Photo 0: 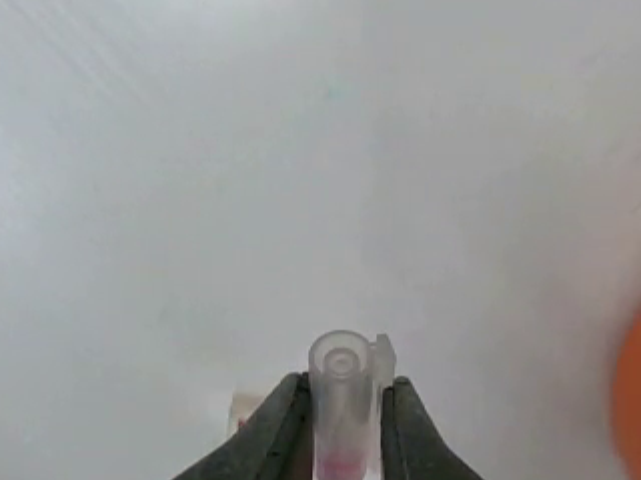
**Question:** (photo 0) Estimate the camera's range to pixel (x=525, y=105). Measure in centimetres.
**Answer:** Approximately 33.1 centimeters

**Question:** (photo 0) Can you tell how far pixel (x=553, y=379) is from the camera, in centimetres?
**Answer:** Approximately 35.8 centimeters

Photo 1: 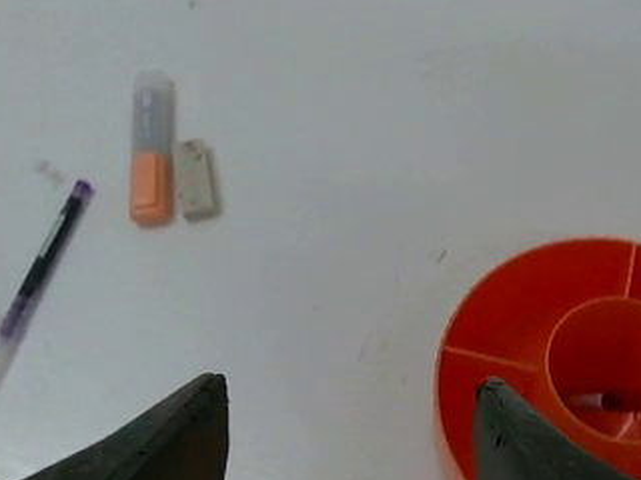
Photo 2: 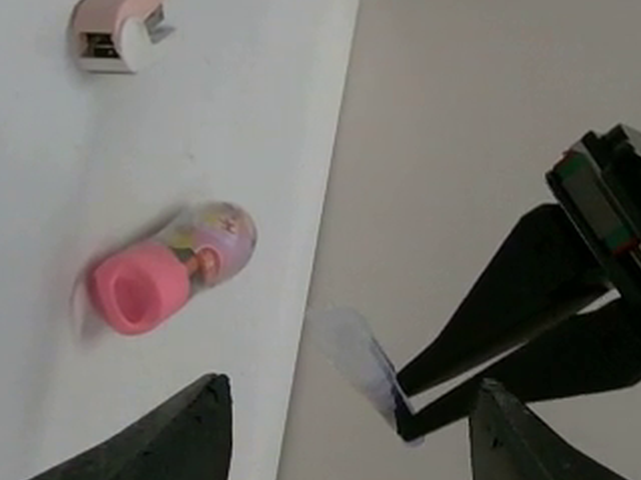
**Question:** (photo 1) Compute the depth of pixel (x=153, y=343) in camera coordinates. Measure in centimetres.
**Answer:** Approximately 45.8 centimeters

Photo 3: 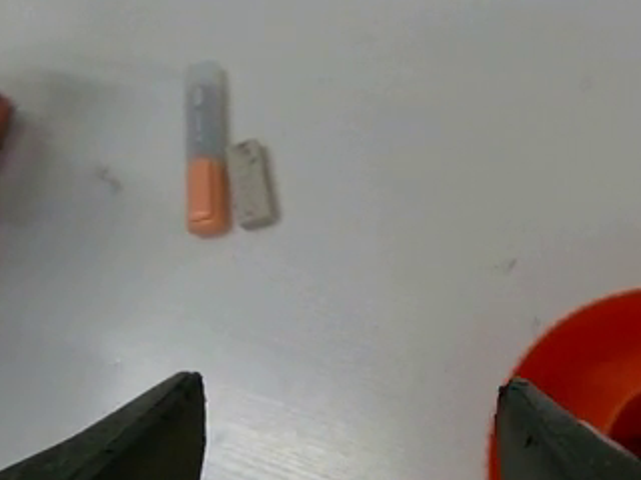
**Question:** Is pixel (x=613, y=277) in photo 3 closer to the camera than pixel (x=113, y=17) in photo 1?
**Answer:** Yes

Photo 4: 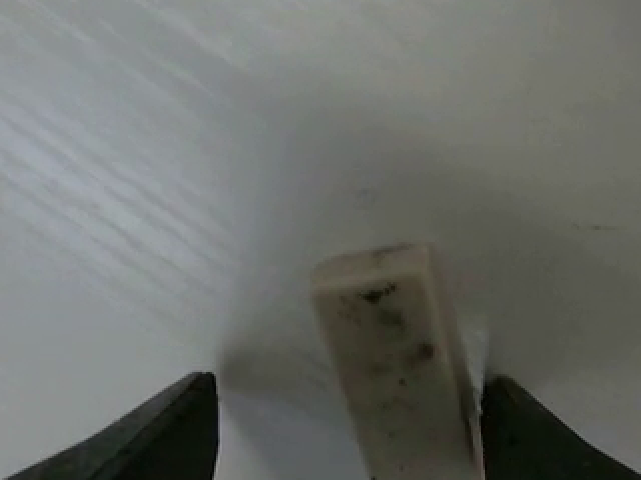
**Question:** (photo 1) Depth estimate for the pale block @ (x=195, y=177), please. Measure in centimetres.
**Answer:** Approximately 50.2 centimeters

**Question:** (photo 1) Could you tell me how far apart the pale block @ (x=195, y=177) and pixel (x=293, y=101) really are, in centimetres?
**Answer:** Approximately 8.9 centimeters

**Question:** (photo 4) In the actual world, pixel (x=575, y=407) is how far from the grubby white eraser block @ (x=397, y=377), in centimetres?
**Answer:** Approximately 3.6 centimeters

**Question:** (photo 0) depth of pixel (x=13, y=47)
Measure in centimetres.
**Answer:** Approximately 33.2 centimeters

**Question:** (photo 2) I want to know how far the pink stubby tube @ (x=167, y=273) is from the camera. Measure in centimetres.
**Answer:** Approximately 40.9 centimeters

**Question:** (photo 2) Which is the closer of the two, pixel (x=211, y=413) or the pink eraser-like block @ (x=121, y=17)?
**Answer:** Pixel (x=211, y=413)

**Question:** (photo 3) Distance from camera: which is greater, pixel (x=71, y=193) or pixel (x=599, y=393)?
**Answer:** Pixel (x=71, y=193)

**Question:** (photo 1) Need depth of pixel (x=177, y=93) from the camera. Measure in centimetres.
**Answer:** Approximately 55.4 centimeters

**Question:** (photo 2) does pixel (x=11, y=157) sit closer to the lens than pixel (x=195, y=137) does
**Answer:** Yes

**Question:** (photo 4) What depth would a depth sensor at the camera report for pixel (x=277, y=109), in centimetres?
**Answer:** Approximately 13.0 centimeters

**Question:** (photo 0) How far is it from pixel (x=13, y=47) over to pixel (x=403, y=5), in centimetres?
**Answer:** Approximately 15.9 centimeters

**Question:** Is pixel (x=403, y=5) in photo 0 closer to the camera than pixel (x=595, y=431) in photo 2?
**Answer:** Yes

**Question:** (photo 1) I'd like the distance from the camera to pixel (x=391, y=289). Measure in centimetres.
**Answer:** Approximately 45.9 centimeters

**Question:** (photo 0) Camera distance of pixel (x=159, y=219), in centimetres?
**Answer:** Approximately 34.7 centimeters

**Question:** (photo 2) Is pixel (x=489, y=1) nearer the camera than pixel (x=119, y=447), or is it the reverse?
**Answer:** Pixel (x=119, y=447)

